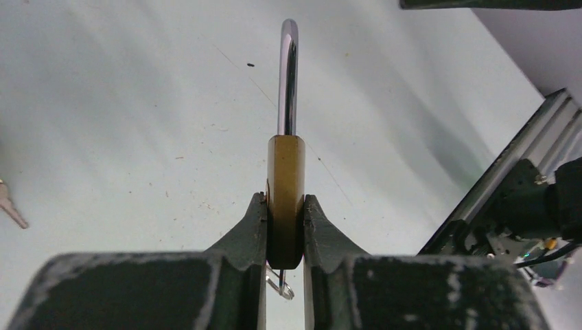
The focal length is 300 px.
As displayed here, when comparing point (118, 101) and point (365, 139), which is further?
point (365, 139)

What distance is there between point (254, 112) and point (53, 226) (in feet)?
0.685

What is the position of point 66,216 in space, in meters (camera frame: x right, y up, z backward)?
(-0.191, -0.043, -0.247)

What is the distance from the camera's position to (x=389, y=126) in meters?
0.384

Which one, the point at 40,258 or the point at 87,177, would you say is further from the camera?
the point at 87,177

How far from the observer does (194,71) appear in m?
0.319

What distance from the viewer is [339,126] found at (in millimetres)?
359

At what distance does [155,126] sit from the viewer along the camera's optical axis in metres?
0.290

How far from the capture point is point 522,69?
1.820 feet

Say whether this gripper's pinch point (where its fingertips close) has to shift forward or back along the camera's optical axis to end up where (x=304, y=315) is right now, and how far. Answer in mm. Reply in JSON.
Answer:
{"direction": "back", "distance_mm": 88}

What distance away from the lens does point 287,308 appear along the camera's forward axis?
0.278 meters

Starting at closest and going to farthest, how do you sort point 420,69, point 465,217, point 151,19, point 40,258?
point 40,258
point 151,19
point 465,217
point 420,69

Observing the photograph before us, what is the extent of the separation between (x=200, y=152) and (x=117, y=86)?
0.104 meters

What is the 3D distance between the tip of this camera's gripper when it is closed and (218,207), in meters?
0.158

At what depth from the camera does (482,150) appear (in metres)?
0.427

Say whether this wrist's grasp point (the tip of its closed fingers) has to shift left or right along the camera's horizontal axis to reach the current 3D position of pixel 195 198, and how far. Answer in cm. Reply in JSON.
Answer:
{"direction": "left", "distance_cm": 9.2}

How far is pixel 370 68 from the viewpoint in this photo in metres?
0.401

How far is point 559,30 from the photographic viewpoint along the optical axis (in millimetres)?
494

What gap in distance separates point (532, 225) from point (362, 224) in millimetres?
206

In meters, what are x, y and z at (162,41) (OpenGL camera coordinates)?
(-0.142, 0.134, -0.317)

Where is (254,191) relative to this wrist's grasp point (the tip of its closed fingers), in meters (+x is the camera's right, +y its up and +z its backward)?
(-0.038, -0.008, -0.155)

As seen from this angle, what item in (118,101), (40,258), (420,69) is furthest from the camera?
(420,69)

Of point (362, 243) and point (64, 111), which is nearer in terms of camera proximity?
point (64, 111)

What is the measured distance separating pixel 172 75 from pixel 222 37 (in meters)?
0.077

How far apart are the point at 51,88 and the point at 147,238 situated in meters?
0.166

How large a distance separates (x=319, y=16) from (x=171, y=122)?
0.245 meters

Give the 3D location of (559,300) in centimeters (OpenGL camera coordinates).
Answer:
(35.7, -18.0, -39.2)
